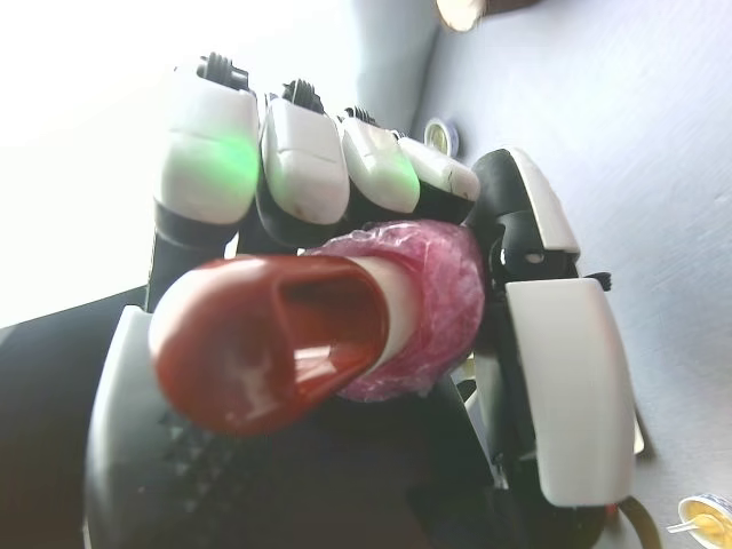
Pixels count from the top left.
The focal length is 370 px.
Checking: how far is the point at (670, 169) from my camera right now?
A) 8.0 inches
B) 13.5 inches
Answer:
A) 8.0 inches
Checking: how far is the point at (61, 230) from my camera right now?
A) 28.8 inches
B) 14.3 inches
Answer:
B) 14.3 inches
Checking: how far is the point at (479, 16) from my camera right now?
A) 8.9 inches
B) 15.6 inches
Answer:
A) 8.9 inches
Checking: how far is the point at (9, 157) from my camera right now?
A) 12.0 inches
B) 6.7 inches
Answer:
A) 12.0 inches
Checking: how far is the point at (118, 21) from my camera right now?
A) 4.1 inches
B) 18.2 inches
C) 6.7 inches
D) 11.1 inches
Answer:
D) 11.1 inches
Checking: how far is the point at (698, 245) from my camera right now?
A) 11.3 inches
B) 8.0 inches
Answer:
B) 8.0 inches
